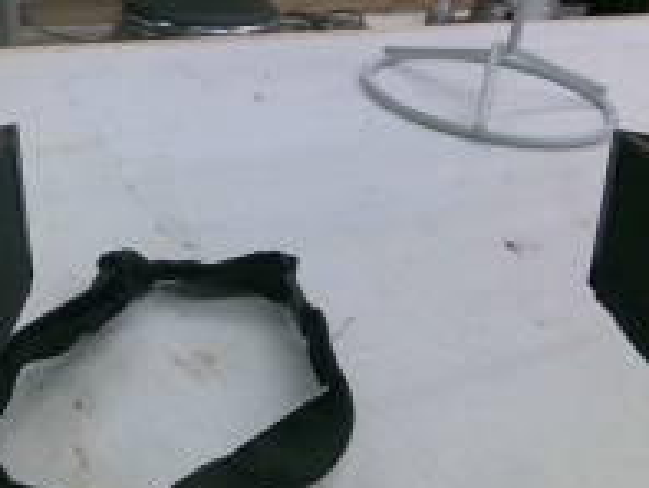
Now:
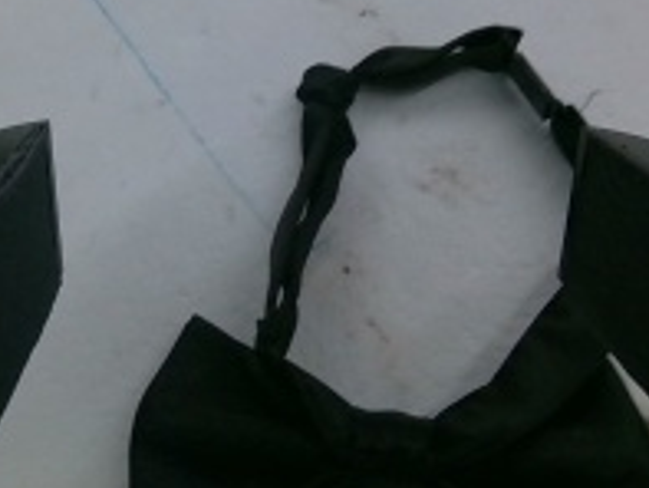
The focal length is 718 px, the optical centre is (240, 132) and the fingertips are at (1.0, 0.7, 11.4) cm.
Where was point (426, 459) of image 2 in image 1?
out of view
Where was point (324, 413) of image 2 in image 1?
out of view
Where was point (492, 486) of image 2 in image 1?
out of view
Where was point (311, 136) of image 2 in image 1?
[94, 285]
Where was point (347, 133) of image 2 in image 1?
[124, 291]
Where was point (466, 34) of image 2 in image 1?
[253, 255]
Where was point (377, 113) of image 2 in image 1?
[164, 305]
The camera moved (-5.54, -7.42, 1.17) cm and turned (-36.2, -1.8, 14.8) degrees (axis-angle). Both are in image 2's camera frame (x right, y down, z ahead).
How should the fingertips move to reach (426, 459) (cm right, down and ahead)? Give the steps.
Match in image 1: out of view, so can't triangulate
Estimated depth ~ 13.6 cm
Right of the camera = (x - centre x) * depth / focal length = (426 - 240) * 13.6 / 718 = 3.5 cm
Down from the camera = (y - centre y) * depth / focal length = (459 - 132) * 13.6 / 718 = 6.2 cm
From the fingertips = (right, down, depth) - fingertips = (3.5, 6.2, 13.6) - (1.0, 0.7, 11.4) = (2.5, 5.5, 2.2) cm
Between the fingers? no
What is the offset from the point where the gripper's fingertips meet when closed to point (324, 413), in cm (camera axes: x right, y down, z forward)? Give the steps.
Match in image 1: out of view, so can't triangulate
Estimated depth ~ 14.3 cm
Right of the camera = (x - centre x) * depth / focal length = (324 - 240) * 14.3 / 718 = 1.7 cm
Down from the camera = (y - centre y) * depth / focal length = (413 - 132) * 14.3 / 718 = 5.6 cm
From the fingertips = (right, down, depth) - fingertips = (1.7, 5.6, 14.3) - (1.0, 0.7, 11.4) = (0.7, 4.9, 2.9) cm
Between the fingers? no
